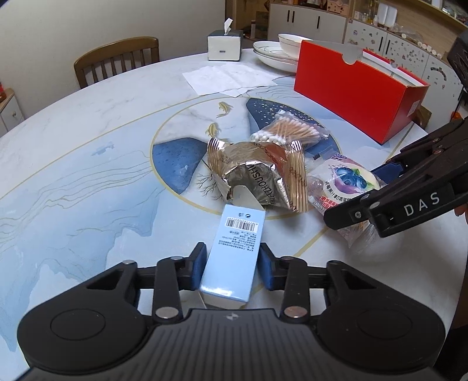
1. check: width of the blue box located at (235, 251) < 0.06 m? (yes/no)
yes
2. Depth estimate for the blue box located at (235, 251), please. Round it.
I'd say 13 cm.
